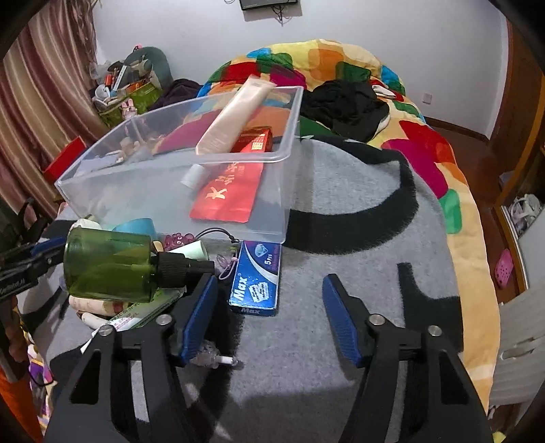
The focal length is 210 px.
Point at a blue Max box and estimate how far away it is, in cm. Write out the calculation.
Location: (257, 276)
Edges: (233, 277), (279, 280)
Size in pixels = √((279 − 233)² + (280 − 277)²) = 46 px
Real size ≈ 2.8 cm
Distance = focal length × real size / size in pixels = 210 × 2.8 / 46 = 12.8 cm
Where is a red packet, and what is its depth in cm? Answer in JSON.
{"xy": [232, 191], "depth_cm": 11.8}
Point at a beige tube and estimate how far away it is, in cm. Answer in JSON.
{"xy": [235, 112], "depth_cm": 17.0}
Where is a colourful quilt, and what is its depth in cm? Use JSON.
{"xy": [426, 143], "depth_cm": 38.6}
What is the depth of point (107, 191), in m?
0.145
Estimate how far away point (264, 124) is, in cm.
23.0
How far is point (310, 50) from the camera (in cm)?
57.4
